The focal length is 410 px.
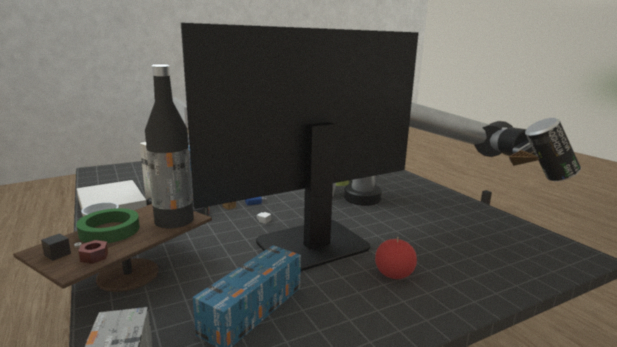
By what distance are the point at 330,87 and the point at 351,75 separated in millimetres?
56

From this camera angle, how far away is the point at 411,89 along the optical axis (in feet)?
3.067

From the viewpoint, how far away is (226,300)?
602mm

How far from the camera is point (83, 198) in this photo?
1.061 meters

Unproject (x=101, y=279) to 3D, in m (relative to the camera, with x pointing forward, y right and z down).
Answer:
(0.758, -0.386, 0.197)

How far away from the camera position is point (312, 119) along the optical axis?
82.0 cm

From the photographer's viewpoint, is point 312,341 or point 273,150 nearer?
point 312,341

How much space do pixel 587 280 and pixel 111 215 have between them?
37.28 inches

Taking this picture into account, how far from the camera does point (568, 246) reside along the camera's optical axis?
3.078ft

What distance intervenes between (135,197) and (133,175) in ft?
0.978

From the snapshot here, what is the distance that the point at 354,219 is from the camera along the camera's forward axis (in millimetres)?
1053

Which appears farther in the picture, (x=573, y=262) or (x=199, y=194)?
(x=573, y=262)

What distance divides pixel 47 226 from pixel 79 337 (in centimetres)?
223.1

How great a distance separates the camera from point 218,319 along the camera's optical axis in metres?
0.587

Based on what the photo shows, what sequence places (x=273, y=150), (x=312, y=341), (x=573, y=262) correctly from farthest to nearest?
(x=573, y=262), (x=273, y=150), (x=312, y=341)

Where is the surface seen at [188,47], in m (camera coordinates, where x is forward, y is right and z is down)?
(0.659, -0.195, -0.204)

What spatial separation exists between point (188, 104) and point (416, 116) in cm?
60.0

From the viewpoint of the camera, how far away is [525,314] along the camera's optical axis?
28.37 inches

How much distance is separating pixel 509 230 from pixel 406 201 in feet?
0.929

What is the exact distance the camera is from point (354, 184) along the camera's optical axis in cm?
116.4

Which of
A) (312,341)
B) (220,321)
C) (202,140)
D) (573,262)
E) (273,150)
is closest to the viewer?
(220,321)

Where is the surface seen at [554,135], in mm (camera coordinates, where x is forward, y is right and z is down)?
(811, 492, -75)
